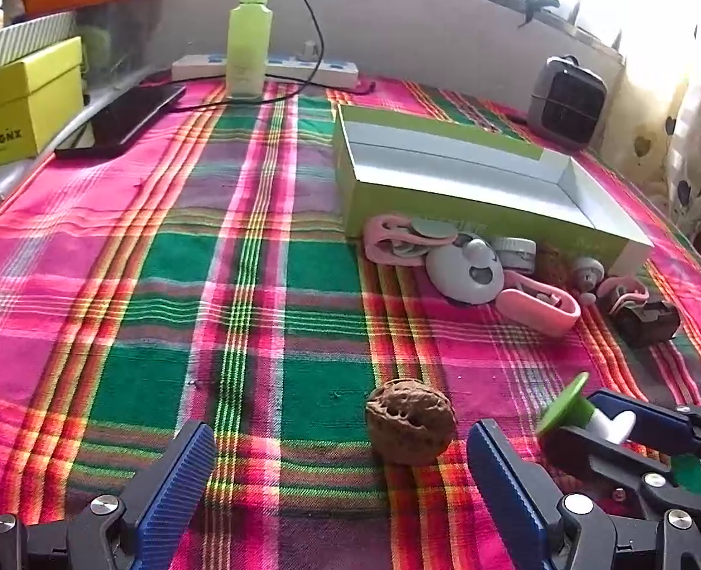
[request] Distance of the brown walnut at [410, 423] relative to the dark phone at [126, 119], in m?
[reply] Straight line: 0.347 meters.
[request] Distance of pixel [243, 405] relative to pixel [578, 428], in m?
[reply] Straight line: 0.126 meters.
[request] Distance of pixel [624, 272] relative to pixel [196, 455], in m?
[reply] Straight line: 0.306 meters.
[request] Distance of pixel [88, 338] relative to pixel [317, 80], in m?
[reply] Straight line: 0.447 meters.
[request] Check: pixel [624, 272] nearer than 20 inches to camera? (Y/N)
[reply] Y
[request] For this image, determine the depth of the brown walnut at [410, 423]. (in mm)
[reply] 117 millimeters, roughly.
